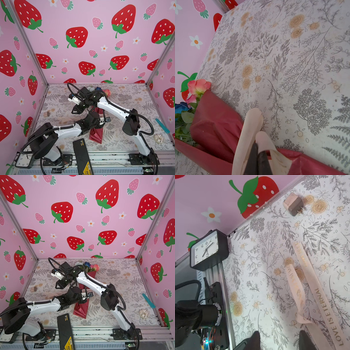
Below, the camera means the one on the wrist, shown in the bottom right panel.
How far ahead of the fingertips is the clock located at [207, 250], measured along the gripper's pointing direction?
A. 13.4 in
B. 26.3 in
A. 13.4 in

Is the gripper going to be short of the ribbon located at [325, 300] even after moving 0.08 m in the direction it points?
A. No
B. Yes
B. Yes

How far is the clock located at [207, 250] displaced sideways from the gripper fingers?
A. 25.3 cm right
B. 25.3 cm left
B. 25.3 cm left

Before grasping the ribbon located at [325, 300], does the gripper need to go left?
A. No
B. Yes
A. No

